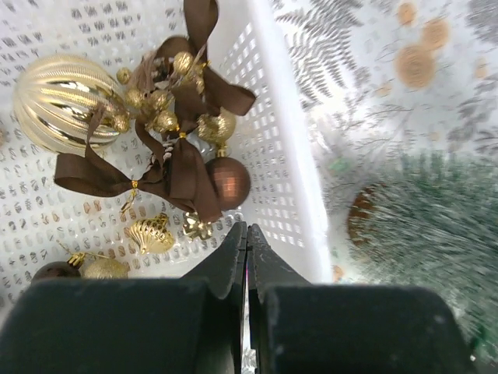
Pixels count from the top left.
[request] How broad is the smooth brown ball at (229, 175)?
[A] 3 cm
[B] 5 cm
[reply] A
[request] what is distance between the basket at (111, 33) and the gold bauble at (215, 130)
[A] 14 cm
[B] 29 cm
[reply] A
[request] Tell me the distance from the viewpoint to the gold bauble at (215, 130).
[A] 13 cm
[B] 26 cm
[reply] B
[request] i need the depth for the basket at (111, 33)
[A] 57 cm
[B] 28 cm
[reply] B
